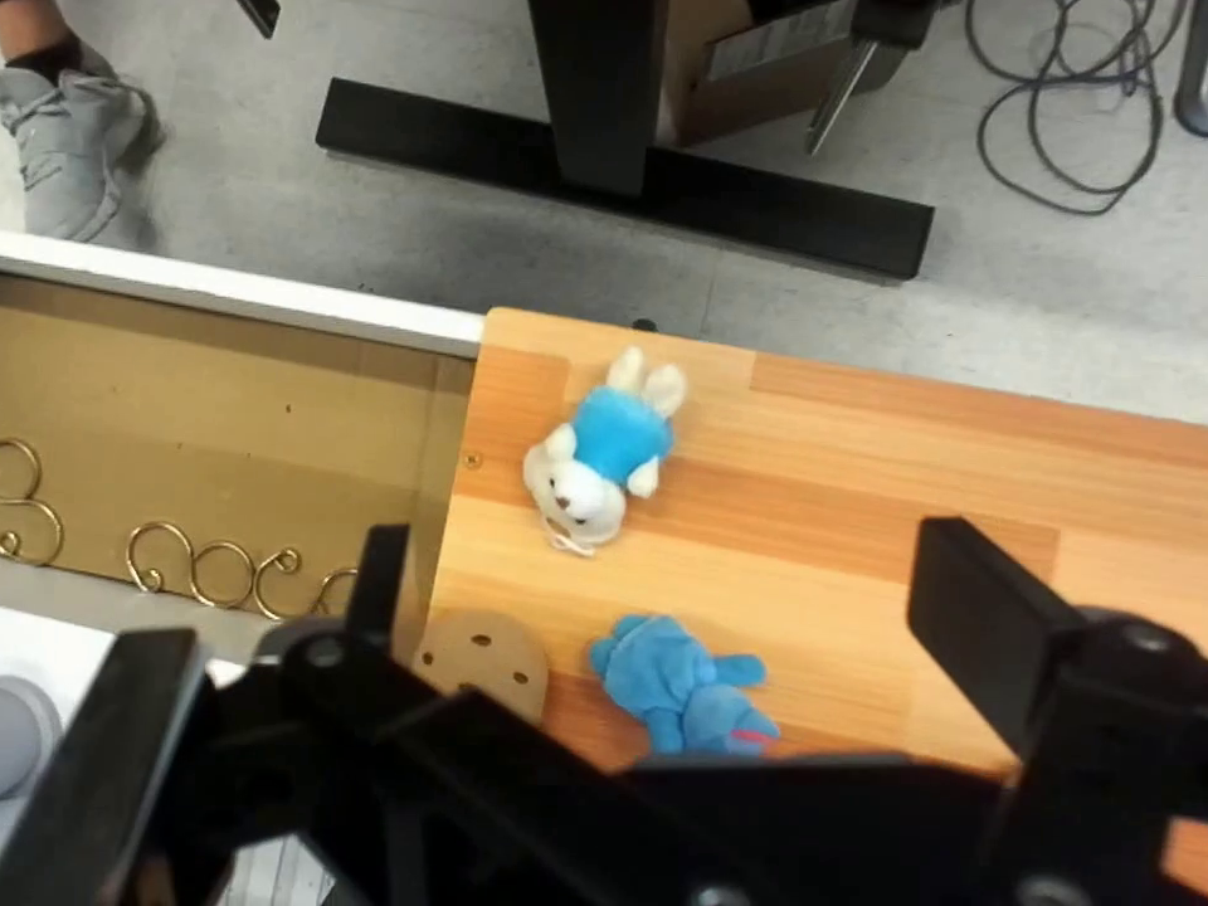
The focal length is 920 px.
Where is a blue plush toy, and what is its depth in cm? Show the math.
Location: (671, 683)
Endpoints: (604, 684), (755, 684)
Size in the image = 755 - 604 = 151 px
Physical size ≈ 5.7 cm
Depth = focal length · physical size / size in the image = 920 · 5.7 / 151 = 34.7 cm
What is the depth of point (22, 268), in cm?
46.5
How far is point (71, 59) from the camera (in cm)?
91.0
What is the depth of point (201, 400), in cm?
47.8
